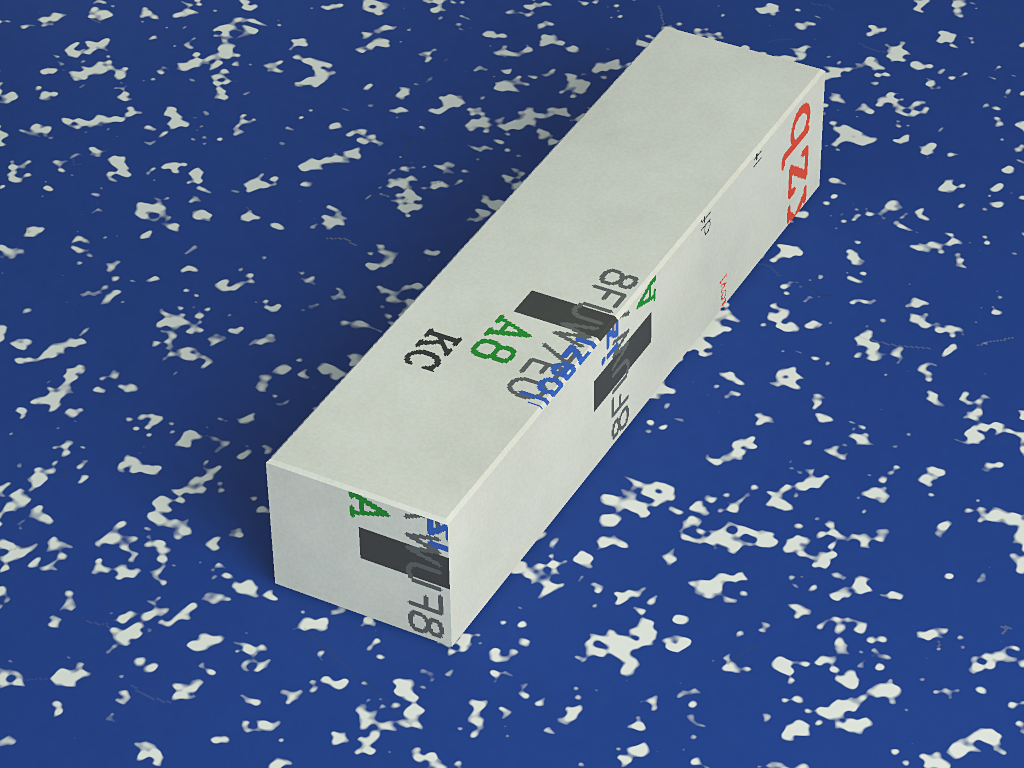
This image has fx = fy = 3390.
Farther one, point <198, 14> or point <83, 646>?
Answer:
point <198, 14>
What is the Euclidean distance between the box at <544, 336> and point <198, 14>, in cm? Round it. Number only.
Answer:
21
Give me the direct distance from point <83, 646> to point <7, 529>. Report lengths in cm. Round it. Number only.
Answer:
4
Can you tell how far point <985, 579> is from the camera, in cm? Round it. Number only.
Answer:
71
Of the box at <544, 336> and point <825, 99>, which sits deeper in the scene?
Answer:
point <825, 99>
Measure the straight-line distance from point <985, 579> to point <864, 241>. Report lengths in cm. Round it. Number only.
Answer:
12
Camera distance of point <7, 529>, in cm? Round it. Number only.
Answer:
73
